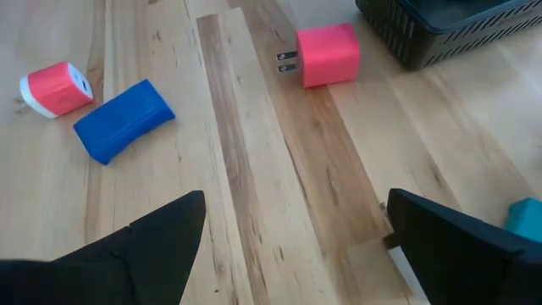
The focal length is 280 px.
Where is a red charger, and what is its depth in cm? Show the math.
Pixel: (328, 53)
Endpoints: (314, 28), (323, 83)
Size in the image = √((323 - 314)² + (83 - 28)²) = 56 px
Real size ≈ 3.8 cm
Depth = focal length × real size / size in the image = 280 × 3.8 / 56 = 19.0 cm
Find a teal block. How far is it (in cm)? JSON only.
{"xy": [523, 221], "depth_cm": 14.2}
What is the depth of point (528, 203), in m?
0.15
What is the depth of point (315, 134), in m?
0.19
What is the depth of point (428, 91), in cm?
20.0
